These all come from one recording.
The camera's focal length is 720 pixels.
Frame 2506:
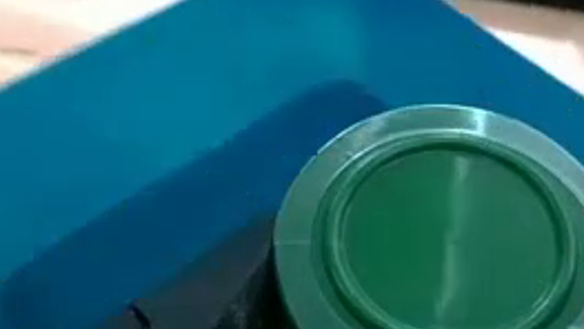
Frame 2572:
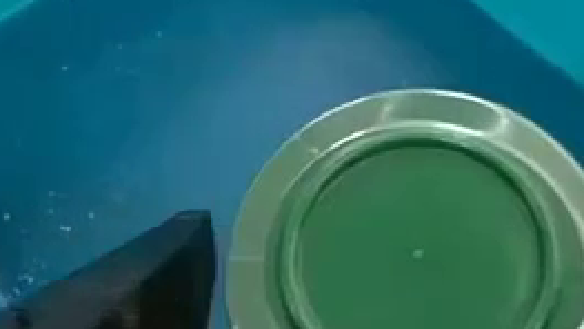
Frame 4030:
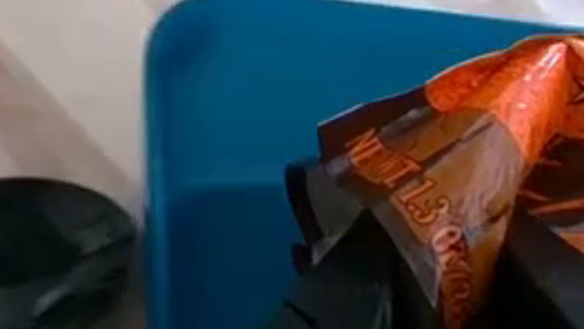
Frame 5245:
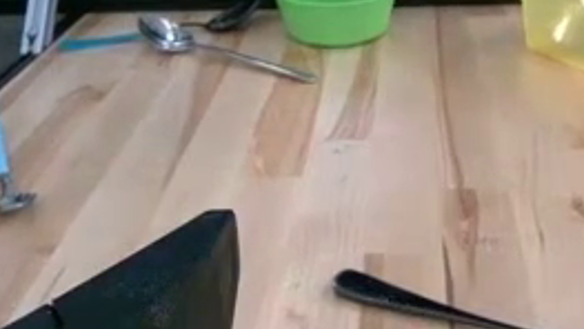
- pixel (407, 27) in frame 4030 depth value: 15.6 cm
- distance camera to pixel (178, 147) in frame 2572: 22.8 cm
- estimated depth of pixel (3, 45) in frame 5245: 88.4 cm
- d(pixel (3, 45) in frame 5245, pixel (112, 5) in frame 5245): 17.3 cm
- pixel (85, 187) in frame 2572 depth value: 22.7 cm
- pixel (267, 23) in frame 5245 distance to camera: 73.2 cm
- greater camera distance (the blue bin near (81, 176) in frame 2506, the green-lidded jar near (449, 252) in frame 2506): the blue bin
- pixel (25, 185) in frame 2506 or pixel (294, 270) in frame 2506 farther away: pixel (25, 185) in frame 2506
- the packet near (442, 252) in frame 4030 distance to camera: 8.9 cm
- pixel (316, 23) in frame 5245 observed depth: 64.8 cm
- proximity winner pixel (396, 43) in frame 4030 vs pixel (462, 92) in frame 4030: pixel (462, 92) in frame 4030
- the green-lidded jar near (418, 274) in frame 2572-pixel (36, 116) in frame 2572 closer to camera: the green-lidded jar near (418, 274) in frame 2572
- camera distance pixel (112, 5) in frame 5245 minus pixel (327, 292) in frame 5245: 41.2 cm
